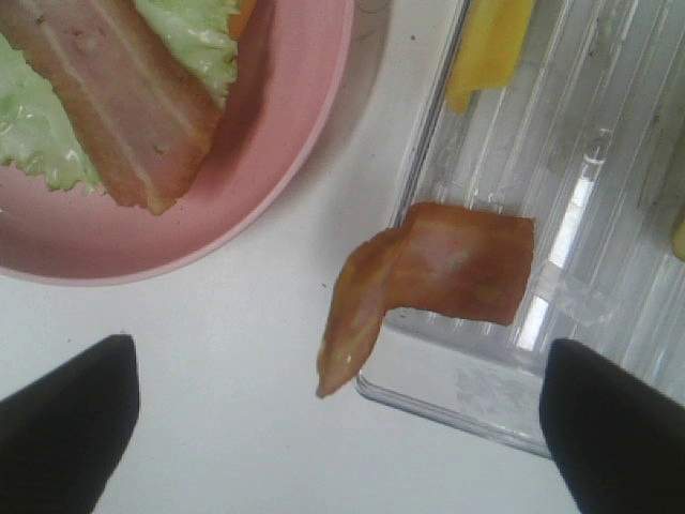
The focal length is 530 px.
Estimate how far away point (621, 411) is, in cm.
9.3
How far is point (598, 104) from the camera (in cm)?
19.8
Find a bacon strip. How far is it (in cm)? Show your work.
Pixel: (143, 117)
Endpoints: (69, 114), (166, 49)
Span in the image = sqrt((166 - 69)^2 + (114 - 49)^2) = 117 px
Physical span: about 4.1 cm
Depth = focal length * physical span / span in the image = 530 * 4.1 / 117 = 18.6 cm
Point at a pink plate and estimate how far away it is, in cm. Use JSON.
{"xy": [60, 238], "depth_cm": 21.3}
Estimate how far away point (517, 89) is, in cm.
20.0
